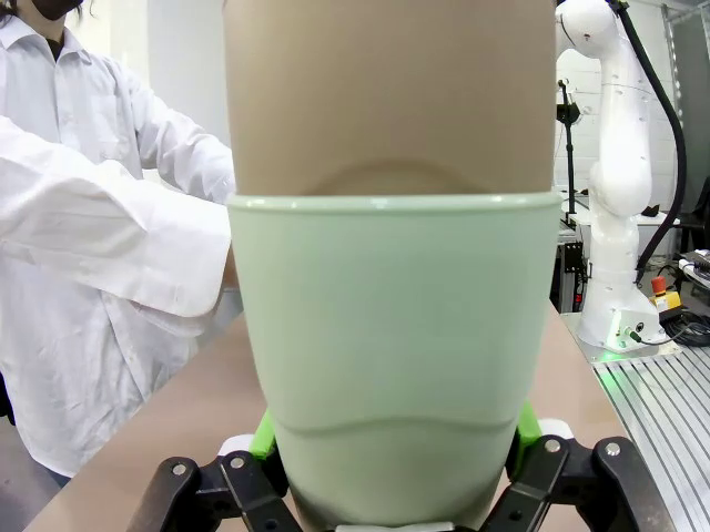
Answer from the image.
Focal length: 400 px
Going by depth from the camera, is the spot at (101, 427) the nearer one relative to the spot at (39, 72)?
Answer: No.
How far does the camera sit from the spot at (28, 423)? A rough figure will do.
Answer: 45 cm.
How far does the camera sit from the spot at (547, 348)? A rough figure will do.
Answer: 54 cm.
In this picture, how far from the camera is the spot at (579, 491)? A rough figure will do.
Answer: 8 cm.
